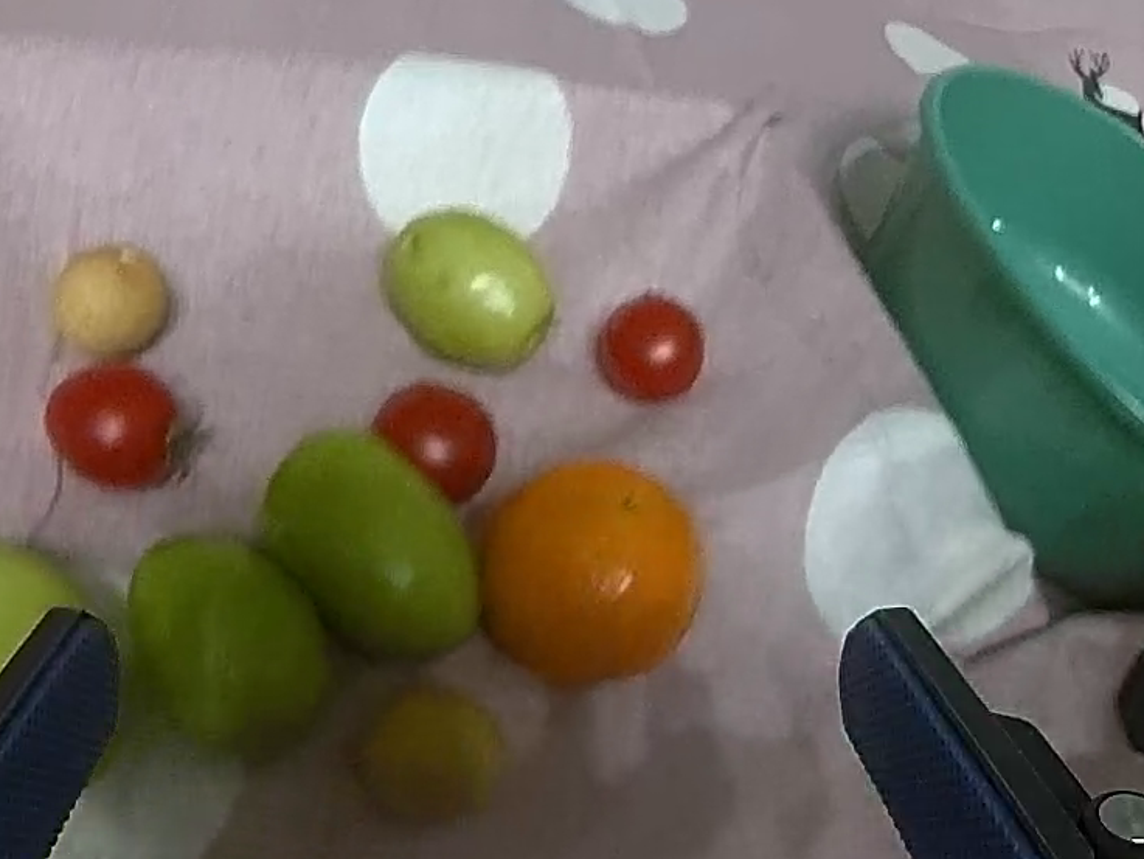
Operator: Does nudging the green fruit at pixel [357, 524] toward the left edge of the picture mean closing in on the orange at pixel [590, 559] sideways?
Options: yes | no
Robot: no
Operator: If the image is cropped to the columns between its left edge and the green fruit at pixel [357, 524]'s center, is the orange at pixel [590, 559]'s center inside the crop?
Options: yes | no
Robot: no
